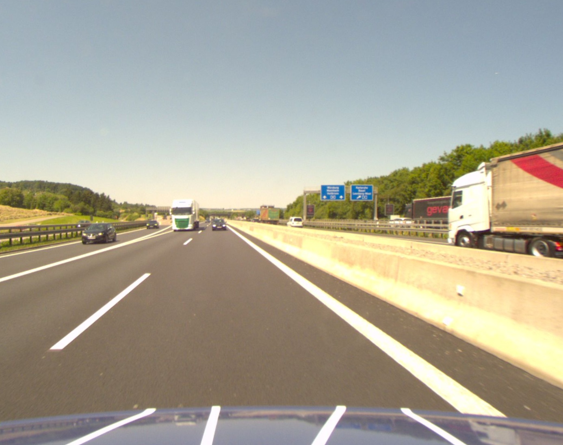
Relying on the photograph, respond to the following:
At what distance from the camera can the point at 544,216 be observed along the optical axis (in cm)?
1466

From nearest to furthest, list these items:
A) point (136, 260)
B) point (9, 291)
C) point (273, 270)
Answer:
point (9, 291), point (273, 270), point (136, 260)

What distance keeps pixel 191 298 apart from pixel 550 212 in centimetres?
1296

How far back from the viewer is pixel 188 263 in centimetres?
1303

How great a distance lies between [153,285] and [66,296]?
2.08 meters

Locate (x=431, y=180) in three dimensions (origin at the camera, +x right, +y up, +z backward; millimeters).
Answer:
(28759, 8603, -81873)

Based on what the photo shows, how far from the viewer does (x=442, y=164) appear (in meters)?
74.8

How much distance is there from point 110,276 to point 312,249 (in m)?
6.34

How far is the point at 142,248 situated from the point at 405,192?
7449 centimetres

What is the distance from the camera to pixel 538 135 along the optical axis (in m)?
60.0

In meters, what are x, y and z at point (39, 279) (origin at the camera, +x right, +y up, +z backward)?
(-7.01, -1.65, -9.53)

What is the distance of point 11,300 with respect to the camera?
707cm

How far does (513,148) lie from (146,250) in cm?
6210

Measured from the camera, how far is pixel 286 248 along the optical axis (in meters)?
16.1

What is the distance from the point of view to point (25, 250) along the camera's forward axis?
18.9 meters

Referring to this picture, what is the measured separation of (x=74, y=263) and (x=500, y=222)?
56.2 ft

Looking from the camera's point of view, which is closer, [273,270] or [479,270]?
[479,270]

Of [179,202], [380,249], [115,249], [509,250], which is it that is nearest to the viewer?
[380,249]

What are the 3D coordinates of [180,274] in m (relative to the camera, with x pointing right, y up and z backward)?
(-3.10, -1.53, -10.60)

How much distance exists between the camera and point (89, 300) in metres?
7.13

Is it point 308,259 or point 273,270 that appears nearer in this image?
point 273,270

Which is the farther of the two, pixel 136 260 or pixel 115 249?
pixel 115 249

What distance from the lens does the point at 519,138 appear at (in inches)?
2487
